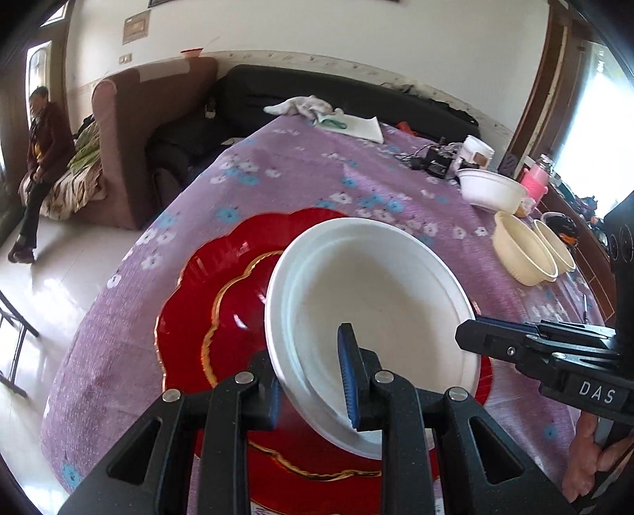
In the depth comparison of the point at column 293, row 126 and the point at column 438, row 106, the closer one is the point at column 293, row 126.
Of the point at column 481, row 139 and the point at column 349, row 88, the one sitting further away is the point at column 481, row 139.
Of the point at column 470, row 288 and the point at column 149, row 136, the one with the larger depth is the point at column 149, row 136.
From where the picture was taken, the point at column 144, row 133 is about 87.3cm away.
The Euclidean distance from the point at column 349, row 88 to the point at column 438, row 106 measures 63.5cm.
